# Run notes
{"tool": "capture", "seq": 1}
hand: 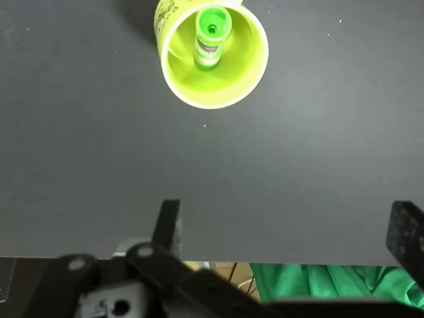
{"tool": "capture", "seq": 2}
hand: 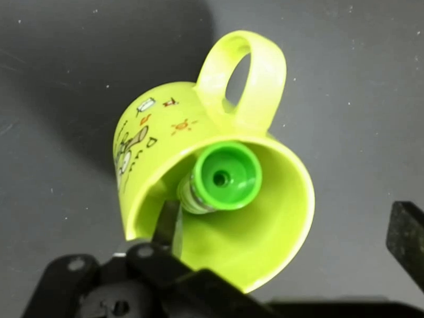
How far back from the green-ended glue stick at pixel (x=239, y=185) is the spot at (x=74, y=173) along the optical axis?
~3.1 inches.
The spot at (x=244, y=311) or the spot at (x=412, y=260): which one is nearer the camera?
The spot at (x=244, y=311).
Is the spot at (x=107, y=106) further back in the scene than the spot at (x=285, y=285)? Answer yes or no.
No.
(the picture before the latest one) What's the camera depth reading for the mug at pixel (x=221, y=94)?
~13.4 inches.
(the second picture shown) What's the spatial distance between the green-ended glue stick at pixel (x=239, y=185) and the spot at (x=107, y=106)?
~4.3 inches.
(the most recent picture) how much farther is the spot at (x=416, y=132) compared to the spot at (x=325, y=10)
~2.5 inches.
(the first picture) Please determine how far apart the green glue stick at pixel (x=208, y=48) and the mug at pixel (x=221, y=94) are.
~1.8 inches.
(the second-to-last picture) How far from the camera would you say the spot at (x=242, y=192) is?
~20.6 inches.
